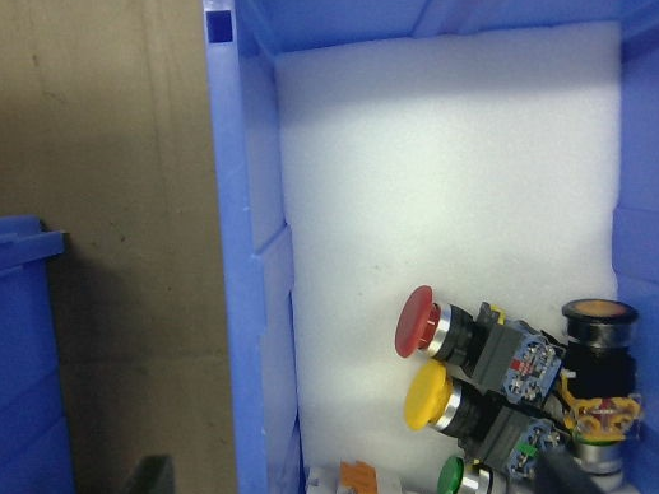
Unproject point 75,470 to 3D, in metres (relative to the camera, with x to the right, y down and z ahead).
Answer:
(-0.162, 0.143, 0.369)

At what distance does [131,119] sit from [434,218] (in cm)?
18.3

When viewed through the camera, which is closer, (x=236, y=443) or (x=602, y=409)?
(x=236, y=443)

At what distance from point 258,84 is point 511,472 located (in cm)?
22.8

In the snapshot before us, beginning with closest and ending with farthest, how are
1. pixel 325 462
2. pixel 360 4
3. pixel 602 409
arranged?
pixel 360 4 → pixel 602 409 → pixel 325 462

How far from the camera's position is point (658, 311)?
0.919ft

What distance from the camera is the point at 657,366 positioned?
0.283m

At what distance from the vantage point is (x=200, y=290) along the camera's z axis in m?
0.352

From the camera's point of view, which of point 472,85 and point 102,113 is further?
point 102,113

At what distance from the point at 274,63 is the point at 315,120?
3.6cm

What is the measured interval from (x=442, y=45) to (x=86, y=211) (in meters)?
0.224

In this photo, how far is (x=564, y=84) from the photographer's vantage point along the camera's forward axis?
0.305 metres

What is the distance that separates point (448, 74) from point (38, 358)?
10.94 inches

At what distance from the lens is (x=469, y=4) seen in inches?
10.20

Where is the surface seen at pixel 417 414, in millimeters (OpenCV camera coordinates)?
(45, 87, 306)

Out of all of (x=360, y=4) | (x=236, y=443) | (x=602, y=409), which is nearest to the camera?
(x=236, y=443)

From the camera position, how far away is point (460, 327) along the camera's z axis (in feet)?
0.973

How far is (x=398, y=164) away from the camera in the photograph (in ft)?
1.033

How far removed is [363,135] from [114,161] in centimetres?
14.9

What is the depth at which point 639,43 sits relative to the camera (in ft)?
0.936

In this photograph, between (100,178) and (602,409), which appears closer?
(602,409)

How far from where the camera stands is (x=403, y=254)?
32.1 cm

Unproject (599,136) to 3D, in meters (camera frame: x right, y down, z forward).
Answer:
(0.139, -0.057, 0.308)
